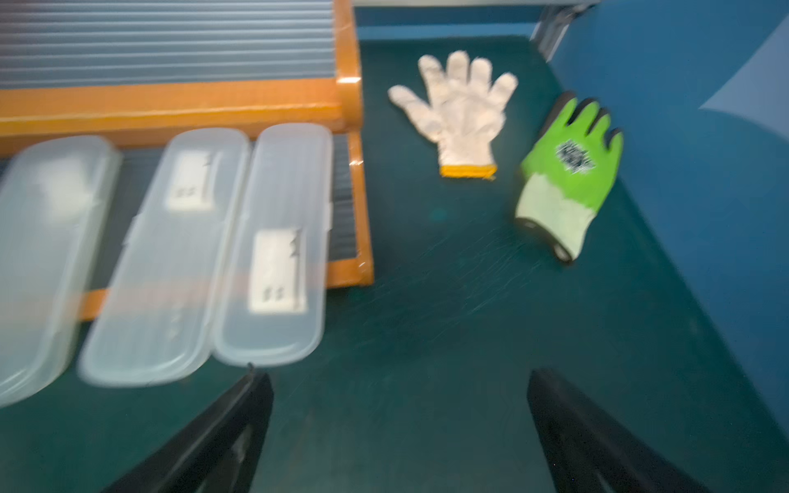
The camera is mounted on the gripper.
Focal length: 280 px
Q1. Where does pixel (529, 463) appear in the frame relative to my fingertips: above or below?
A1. below

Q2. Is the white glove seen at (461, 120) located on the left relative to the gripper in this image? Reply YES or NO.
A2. NO

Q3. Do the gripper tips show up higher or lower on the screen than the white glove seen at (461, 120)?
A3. lower

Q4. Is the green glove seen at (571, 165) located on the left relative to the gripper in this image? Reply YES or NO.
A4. NO

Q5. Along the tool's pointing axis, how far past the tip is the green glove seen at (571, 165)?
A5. 268 mm

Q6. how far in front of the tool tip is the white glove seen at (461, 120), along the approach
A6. 332 mm

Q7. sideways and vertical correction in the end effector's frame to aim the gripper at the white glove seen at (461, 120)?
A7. right 83 mm and up 57 mm

